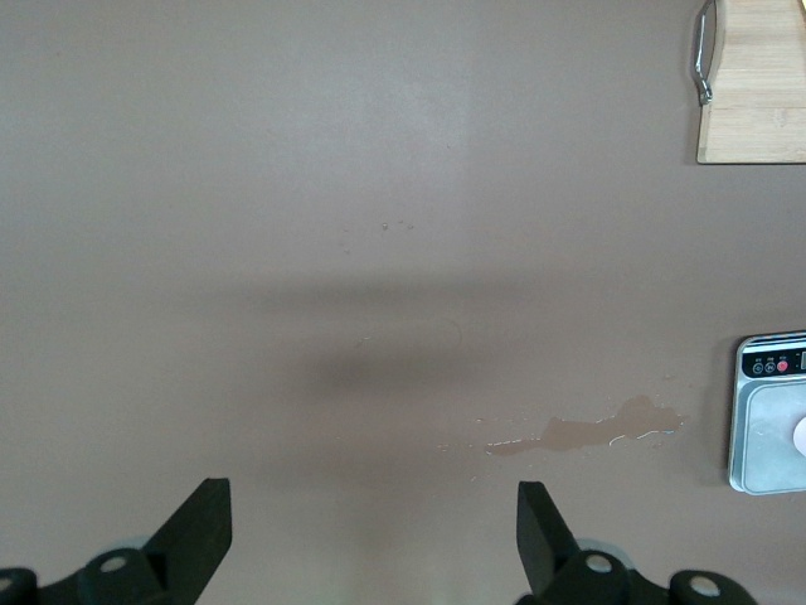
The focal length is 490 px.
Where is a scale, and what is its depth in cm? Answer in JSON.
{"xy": [768, 435], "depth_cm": 57.3}
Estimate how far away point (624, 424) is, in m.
0.599
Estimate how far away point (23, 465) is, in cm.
57.8
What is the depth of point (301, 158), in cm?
50.9
